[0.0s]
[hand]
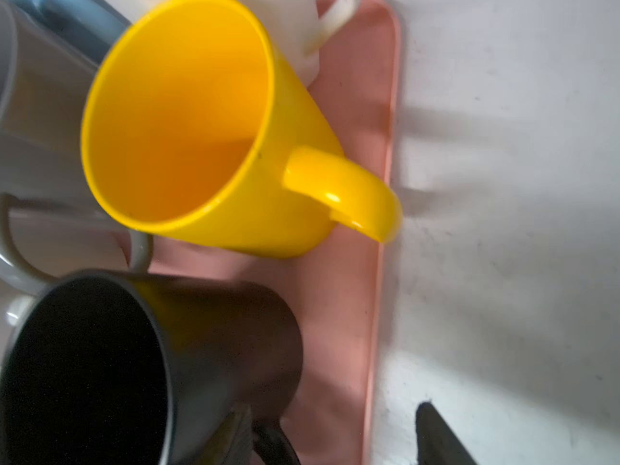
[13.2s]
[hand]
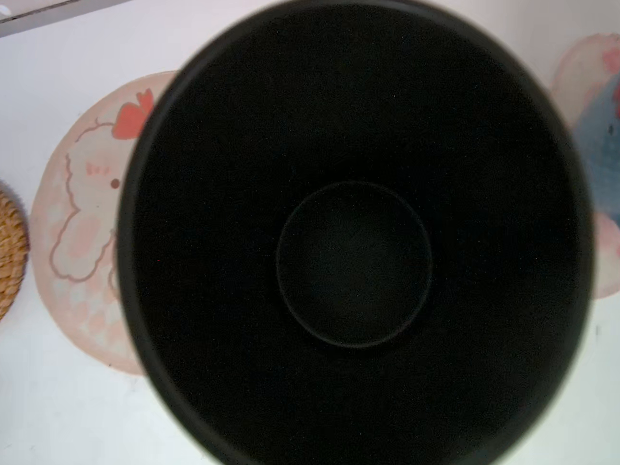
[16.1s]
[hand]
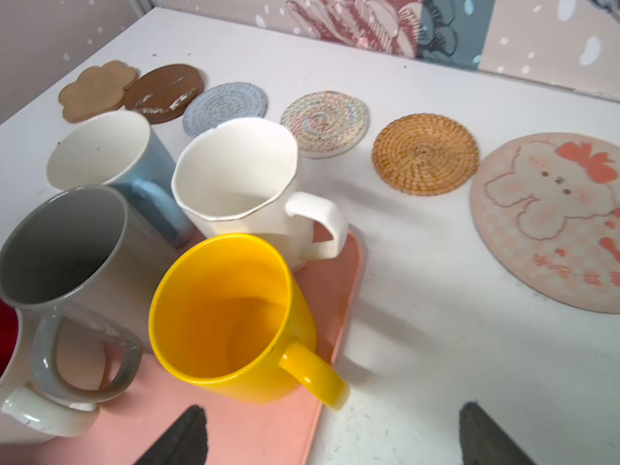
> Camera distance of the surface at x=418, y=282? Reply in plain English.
Looking through the camera, the surface at x=418, y=282 is about 26.9 centimeters away.
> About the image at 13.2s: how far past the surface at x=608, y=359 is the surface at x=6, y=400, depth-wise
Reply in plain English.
The additional distance from the camera to the surface at x=6, y=400, beyond the surface at x=608, y=359, is 3.8 centimeters.
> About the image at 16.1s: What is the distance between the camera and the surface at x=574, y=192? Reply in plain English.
In camera coordinates, the surface at x=574, y=192 has a depth of 27.9 centimeters.
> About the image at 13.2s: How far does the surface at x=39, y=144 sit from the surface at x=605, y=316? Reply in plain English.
A straight line from the surface at x=605, y=316 to the surface at x=39, y=144 would be 36.0 centimeters long.
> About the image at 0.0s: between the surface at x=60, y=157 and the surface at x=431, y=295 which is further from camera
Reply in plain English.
Of the pair the surface at x=60, y=157 and the surface at x=431, y=295, the one farther out is the surface at x=431, y=295.
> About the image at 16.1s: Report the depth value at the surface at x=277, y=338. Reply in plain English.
From where the picture was taken, the surface at x=277, y=338 is about 16.6 centimeters away.
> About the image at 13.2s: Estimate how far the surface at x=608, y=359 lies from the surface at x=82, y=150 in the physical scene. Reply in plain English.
As the crow flies, the surface at x=82, y=150 to the surface at x=608, y=359 is 33.3 centimeters.
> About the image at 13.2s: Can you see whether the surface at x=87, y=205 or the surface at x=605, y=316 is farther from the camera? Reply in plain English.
Seen from the camera, of the surface at x=87, y=205 and the surface at x=605, y=316 the further one is the surface at x=87, y=205.
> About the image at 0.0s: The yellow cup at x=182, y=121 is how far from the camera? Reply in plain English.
The yellow cup at x=182, y=121 is at a depth of 15.0 centimeters.
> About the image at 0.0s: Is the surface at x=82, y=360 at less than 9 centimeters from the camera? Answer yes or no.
no
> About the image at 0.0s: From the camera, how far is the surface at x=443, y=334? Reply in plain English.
The surface at x=443, y=334 lies at roughly 15.9 centimeters from the camera.
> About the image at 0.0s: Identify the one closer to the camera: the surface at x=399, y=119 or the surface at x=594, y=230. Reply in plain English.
Between the surface at x=399, y=119 and the surface at x=594, y=230, the one more in the foreground is the surface at x=594, y=230.
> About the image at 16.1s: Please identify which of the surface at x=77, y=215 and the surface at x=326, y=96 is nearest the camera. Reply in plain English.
Measured from the camera, the closer of the surface at x=77, y=215 and the surface at x=326, y=96 is the surface at x=77, y=215.
